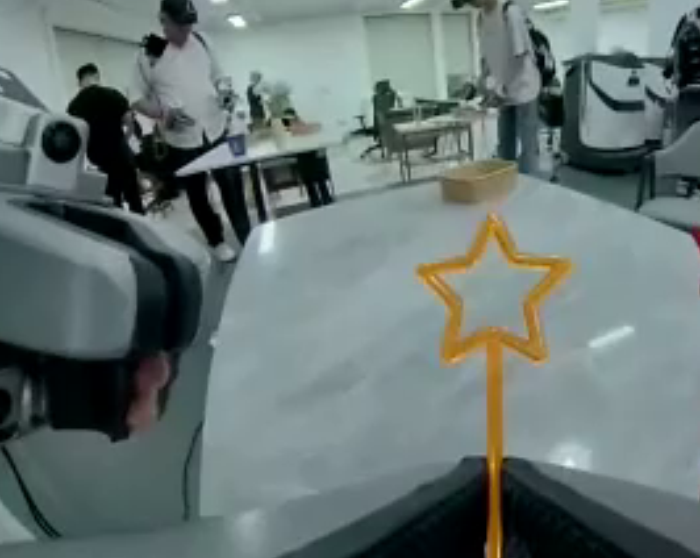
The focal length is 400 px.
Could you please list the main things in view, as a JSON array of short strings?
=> ["star-topped stick", "marble-patterned table", "tan basket", "black gripper jaws", "grey robot arm", "people", "background tables", "chairs"]
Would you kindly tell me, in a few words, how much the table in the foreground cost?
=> Sorry, the photo can't show that.
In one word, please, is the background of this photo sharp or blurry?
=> Blurry
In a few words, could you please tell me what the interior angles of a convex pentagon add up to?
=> 540 degrees
Could you estimate how far the grey marble table at (340, 317) is from the camera?
=> ~0.49 m.
what is distance of the point at (190, 404) to the camera
=> ~1.80 m.
